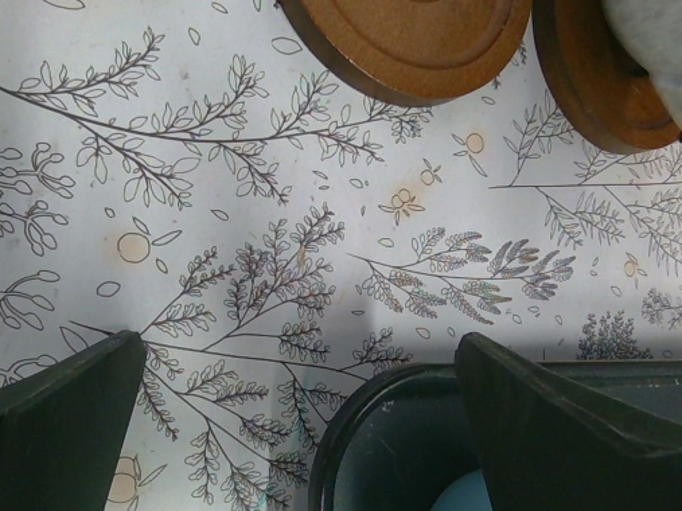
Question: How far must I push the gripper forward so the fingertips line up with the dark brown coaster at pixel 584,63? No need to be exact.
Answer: 0.12 metres.

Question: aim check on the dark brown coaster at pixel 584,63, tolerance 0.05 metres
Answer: No.

